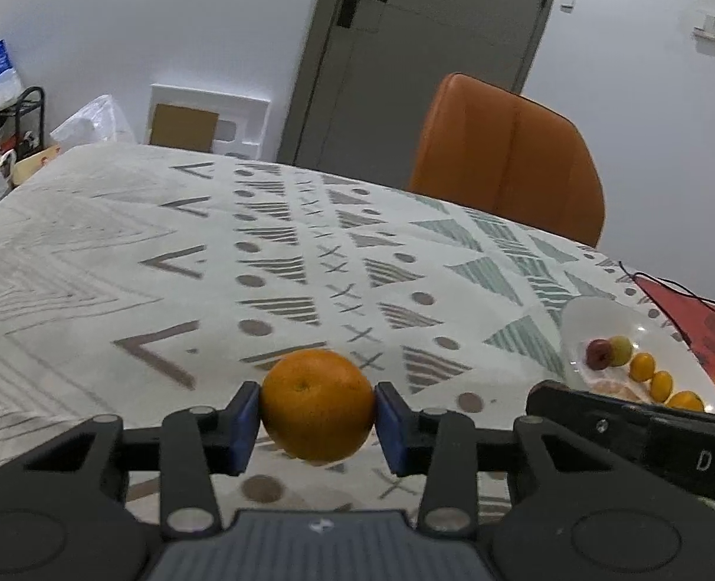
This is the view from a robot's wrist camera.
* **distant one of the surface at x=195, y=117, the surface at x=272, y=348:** the surface at x=195, y=117
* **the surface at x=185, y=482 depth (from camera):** 69 mm
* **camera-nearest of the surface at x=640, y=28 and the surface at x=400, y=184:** the surface at x=640, y=28
